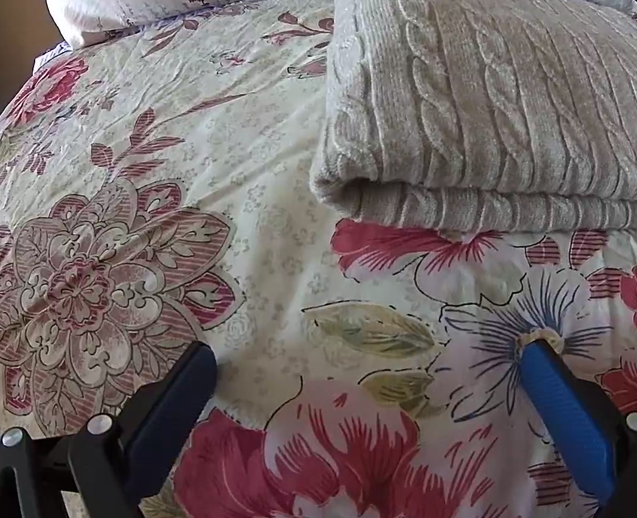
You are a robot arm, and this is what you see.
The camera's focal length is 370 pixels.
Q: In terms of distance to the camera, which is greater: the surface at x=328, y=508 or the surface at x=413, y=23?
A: the surface at x=413, y=23
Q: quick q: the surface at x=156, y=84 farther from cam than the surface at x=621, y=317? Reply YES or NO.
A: YES
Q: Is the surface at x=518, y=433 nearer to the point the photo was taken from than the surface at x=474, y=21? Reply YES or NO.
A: YES
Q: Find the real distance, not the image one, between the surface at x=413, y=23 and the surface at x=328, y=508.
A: 176 mm
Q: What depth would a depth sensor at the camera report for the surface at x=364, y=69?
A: 122 mm
